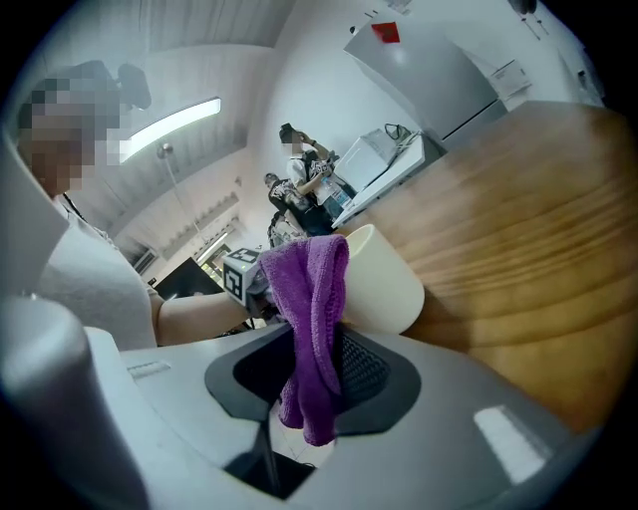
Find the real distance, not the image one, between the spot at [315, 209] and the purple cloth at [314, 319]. about 1.92 metres
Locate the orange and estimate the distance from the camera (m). This photo doesn't show any orange.
